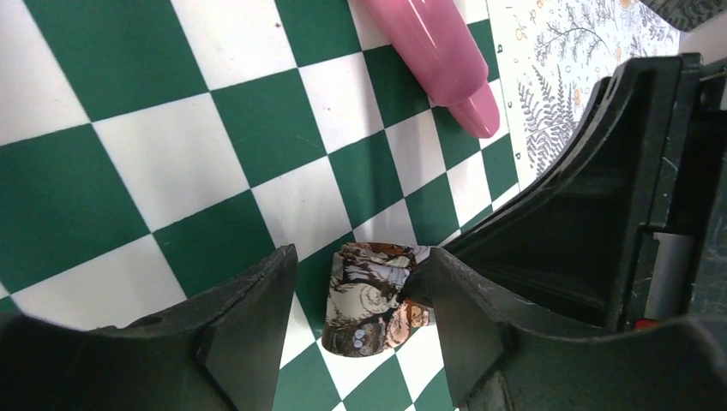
[INFO] sideways offset of the pink marker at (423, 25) from fingertips: 3cm right
[INFO] the pink marker camera depth: 16cm
